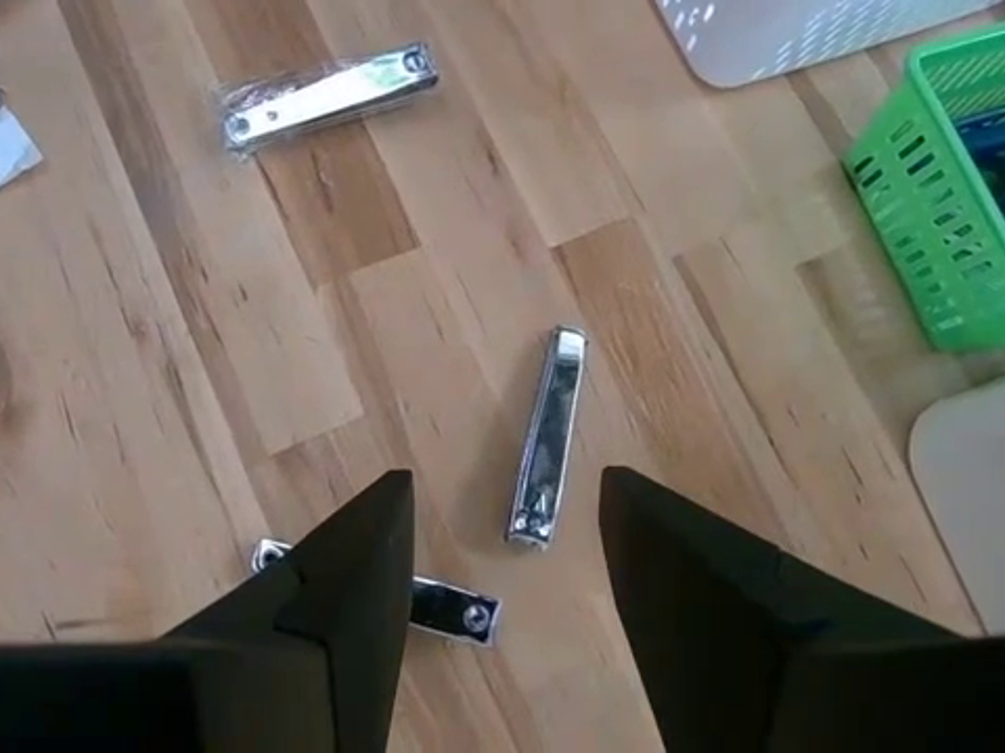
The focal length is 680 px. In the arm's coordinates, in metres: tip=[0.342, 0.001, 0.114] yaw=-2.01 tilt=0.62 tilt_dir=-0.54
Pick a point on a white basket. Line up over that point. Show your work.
White basket: at (748, 40)
Where the gripper would land: (455, 524)
Gap right in the image ≈ 0.106 m
Gap up in the image ≈ 0.176 m
Image right, in the arm's axes = (cos(yaw), sin(yaw)) = (cos(-2.01), sin(-2.01)) = (-0.425, -0.905)
Image up, in the arm's axes = (-sin(yaw), cos(yaw)) = (0.905, -0.425)
Move = gap right × image right + gap up × image up = 0.106 × (-0.425, -0.905) + 0.176 × (0.905, -0.425) = (0.114, -0.171) m
Goal = tip + move = (0.342, 0.001) + (0.114, -0.171) = (0.456, -0.170) m
Length of the move = √(0.114² + (-0.171)²) = 0.206 m
Already lined up (within 0.02 m)? 0.206 ≥ 0.02, so no
